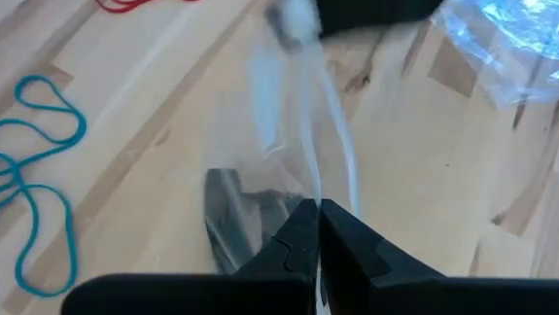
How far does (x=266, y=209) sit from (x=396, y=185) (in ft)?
0.349

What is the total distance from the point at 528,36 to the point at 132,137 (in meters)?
0.391

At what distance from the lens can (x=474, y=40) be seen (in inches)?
12.23

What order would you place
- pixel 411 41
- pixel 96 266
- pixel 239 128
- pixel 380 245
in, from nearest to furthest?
pixel 380 245
pixel 96 266
pixel 239 128
pixel 411 41

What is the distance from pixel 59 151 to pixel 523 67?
420 millimetres

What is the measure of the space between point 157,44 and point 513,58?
0.340 metres

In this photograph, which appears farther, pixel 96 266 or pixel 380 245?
pixel 96 266

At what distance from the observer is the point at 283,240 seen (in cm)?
7.3

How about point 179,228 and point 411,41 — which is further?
point 411,41

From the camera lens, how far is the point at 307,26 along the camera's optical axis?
11.72 inches

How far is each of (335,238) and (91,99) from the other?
254 millimetres

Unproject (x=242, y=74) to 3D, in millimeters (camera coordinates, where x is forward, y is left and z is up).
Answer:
(275, 32, 72)

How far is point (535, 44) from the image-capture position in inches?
12.42

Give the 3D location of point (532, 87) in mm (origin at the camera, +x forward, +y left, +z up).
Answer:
(298, -242, 67)

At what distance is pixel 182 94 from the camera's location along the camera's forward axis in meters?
0.263

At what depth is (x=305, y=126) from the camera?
0.864 ft

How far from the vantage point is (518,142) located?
277mm

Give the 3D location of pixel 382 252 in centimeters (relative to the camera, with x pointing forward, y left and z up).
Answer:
(6.7, -2.2, -2.0)

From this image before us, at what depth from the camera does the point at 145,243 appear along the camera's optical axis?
222mm

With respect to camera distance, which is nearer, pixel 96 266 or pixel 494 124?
pixel 96 266

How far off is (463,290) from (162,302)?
3.3cm

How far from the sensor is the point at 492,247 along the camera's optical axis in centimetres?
24.3

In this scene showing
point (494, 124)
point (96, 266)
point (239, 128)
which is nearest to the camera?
point (96, 266)
